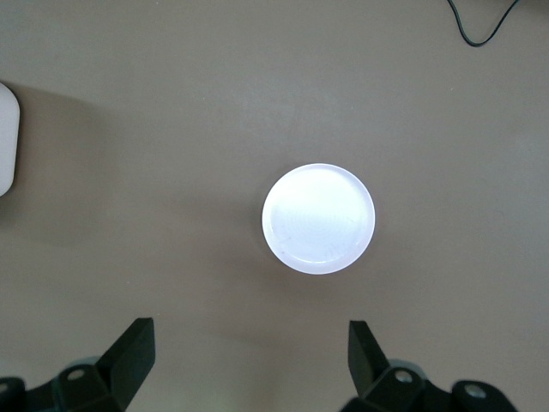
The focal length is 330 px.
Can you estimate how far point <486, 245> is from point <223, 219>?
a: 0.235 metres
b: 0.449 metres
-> b
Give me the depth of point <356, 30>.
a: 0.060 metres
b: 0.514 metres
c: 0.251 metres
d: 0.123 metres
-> b
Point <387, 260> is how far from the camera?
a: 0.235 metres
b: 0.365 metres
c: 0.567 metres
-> c
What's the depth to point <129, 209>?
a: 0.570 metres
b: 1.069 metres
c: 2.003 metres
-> a
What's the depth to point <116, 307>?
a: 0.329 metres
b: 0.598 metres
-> b
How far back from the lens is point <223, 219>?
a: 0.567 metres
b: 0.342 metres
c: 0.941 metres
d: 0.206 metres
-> a
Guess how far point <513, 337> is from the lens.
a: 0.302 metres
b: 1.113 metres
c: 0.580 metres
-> c
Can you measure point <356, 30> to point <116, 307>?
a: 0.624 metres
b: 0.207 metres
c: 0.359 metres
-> a
